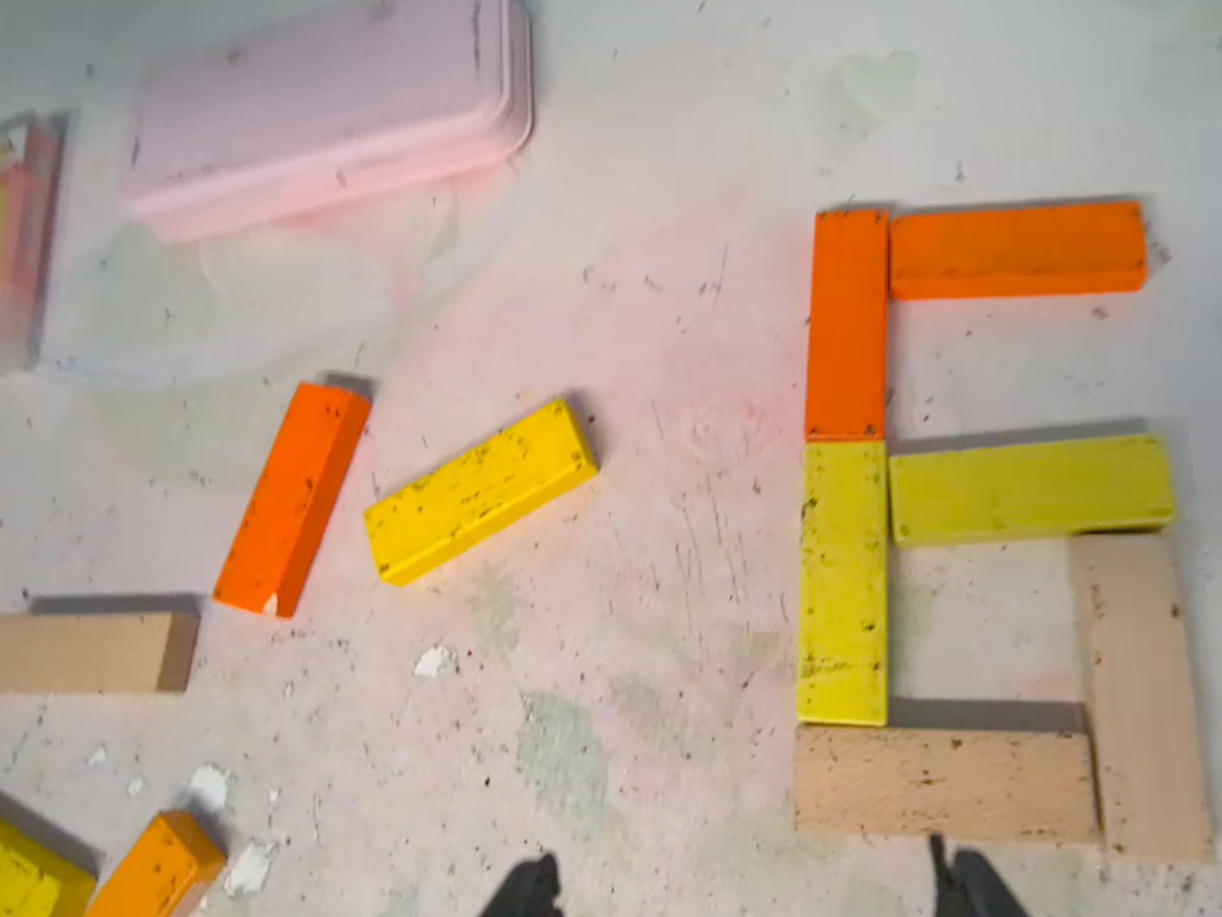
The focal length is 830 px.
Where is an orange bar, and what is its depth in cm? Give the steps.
Pixel: (1048, 248)
Opposite edges: (889, 258), (1147, 245)
Apparent span = √((1147 − 889)² + (258 − 245)²) = 258 px
Actual span ≈ 9.1 cm
Depth = focal length × actual span / apparent span = 830 × 9.1 / 258 = 29.3 cm
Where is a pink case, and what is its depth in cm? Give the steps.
Pixel: (375, 94)
Opposite edges: (130, 160), (530, 52)
Apparent span = √((530 − 130)² + (160 − 52)²) = 414 px
Actual span ≈ 20.3 cm
Depth = focal length × actual span / apparent span = 830 × 20.3 / 414 = 40.7 cm
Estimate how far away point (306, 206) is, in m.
0.402
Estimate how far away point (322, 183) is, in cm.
38.7
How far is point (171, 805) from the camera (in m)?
0.324
